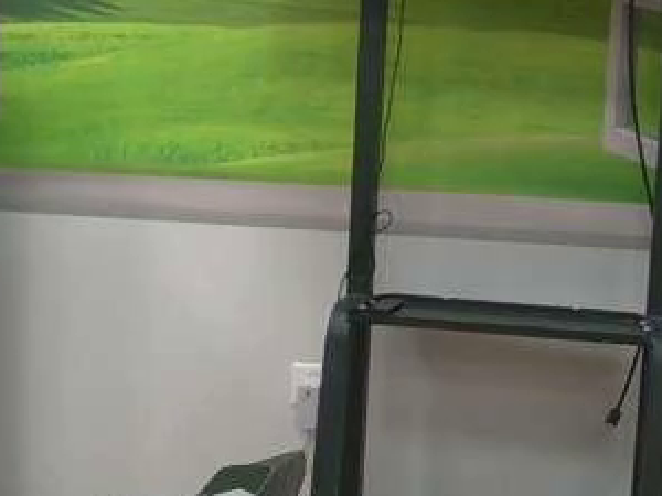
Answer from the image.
Tell me the distance from the viewpoint to the spot at pixel (x=365, y=98).
around 1.48 m
Looking at this photo, what's the depth of the spot at pixel (x=305, y=380)?
around 1.67 m
how far between the spot at pixel (x=219, y=322) and the spot at pixel (x=305, y=380)
around 0.20 m
Find the depth of the spot at pixel (x=45, y=73).
around 1.75 m
From this vantage point, how far off is the spot at pixel (x=219, y=322)?
around 1.71 m
